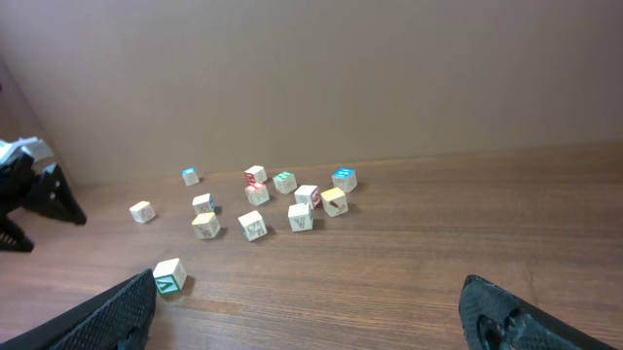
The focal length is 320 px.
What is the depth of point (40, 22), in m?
0.71
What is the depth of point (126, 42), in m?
0.67
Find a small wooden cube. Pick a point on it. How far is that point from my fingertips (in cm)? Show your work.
Where the fingertips would meet: pixel (307, 289), depth ~ 9.5 cm
Small wooden cube: pixel (334, 195), depth ~ 47.1 cm
Forward = object depth - fingertip depth = 47.1 - 9.5 = 37.6 cm
Right of the fingertips ~ 3.9 cm
Down from the fingertips ~ -0.2 cm
Straight-line distance = sqrt(forward**2 + right**2 + down**2) = sqrt(37.6**2 + 3.9**2 + (-0.2)**2) = 37.8 cm
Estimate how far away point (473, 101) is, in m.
0.53
